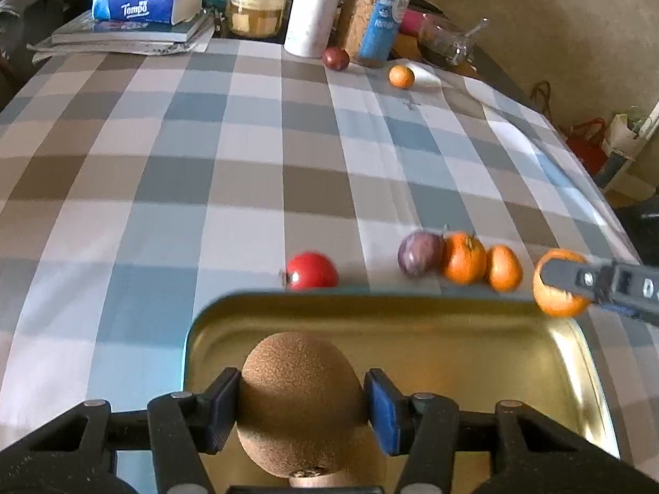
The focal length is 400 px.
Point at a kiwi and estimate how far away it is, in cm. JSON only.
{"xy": [301, 402], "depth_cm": 12.3}
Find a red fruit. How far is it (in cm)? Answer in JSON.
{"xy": [310, 270], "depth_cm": 25.8}
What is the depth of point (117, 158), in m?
0.324
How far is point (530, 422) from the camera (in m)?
0.081
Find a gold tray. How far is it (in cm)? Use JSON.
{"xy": [482, 354], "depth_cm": 27.8}
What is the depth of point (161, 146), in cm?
34.2
